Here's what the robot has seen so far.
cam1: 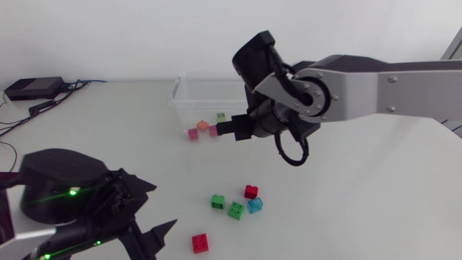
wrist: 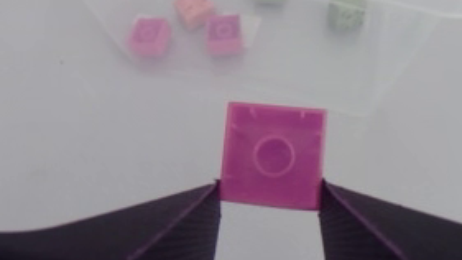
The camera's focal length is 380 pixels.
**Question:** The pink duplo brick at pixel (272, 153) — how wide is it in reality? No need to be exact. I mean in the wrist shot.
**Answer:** 3 centimetres.

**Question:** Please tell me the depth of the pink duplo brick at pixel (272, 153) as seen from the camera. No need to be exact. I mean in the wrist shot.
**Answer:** 11 centimetres.

